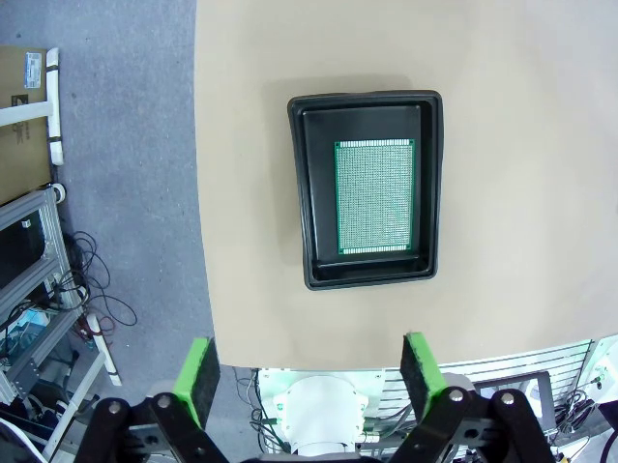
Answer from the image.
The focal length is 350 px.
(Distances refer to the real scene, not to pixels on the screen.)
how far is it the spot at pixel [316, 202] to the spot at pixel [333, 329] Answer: 164 mm
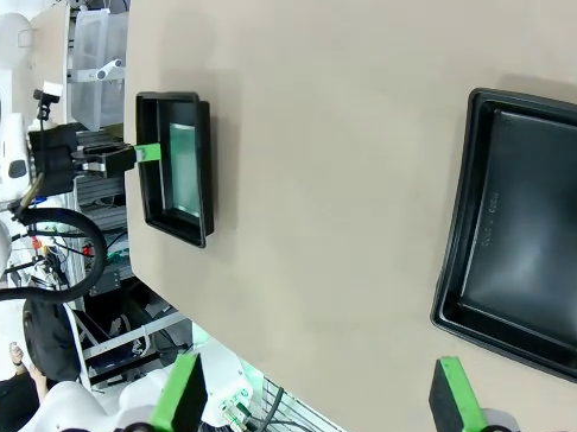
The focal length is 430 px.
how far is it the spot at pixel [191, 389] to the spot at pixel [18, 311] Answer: 3040 mm
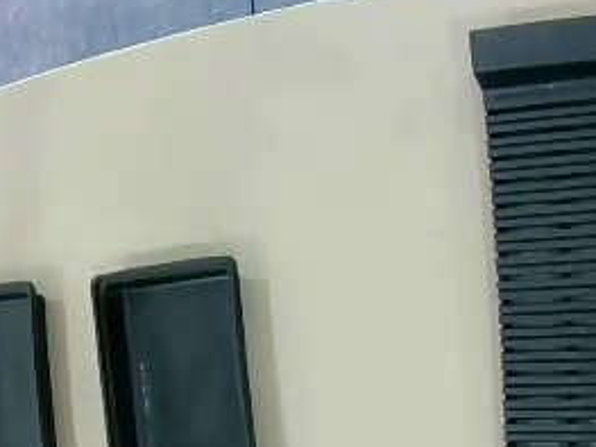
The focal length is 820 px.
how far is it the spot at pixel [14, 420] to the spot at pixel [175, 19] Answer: 1182 mm
